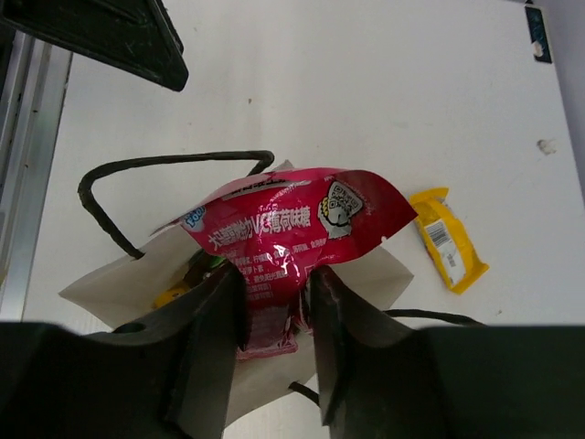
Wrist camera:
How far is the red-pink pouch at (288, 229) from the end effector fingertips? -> 28 mm.
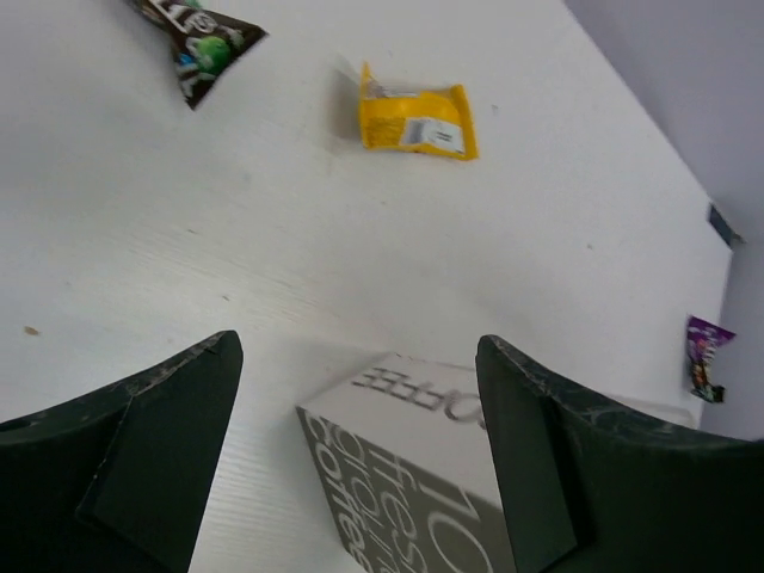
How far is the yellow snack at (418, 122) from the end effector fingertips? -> 259 mm.
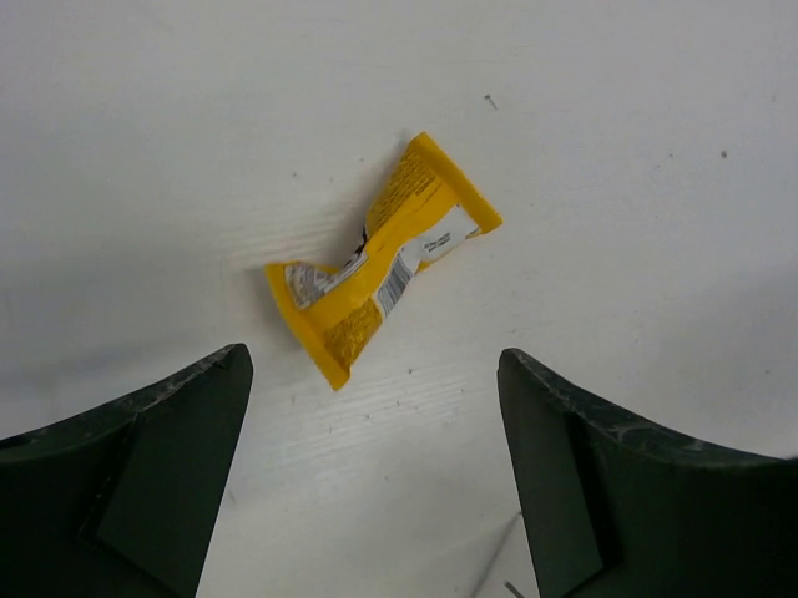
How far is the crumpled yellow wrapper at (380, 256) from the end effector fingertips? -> 89 mm.
